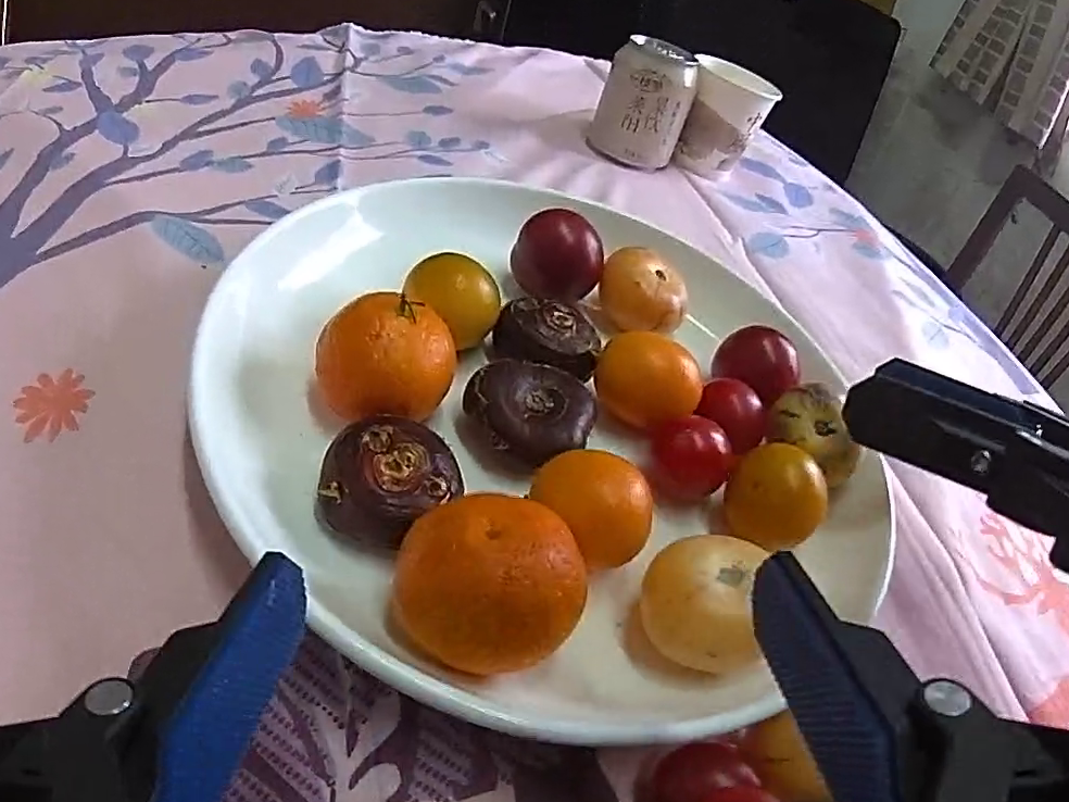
Am I right that the mandarin seen at x=491, y=573 is wider than 10 centimetres?
(A) No
(B) Yes
Answer: (A)
Which one is closer up, the mandarin seen at x=491, y=573 or the paper cup?
(A) the mandarin
(B) the paper cup
Answer: (A)
If I'm looking through this camera, how far away is the drink can seen at x=654, y=77?
(A) 196 centimetres
(B) 91 centimetres
(C) 20 centimetres
(D) 43 centimetres
Answer: (D)
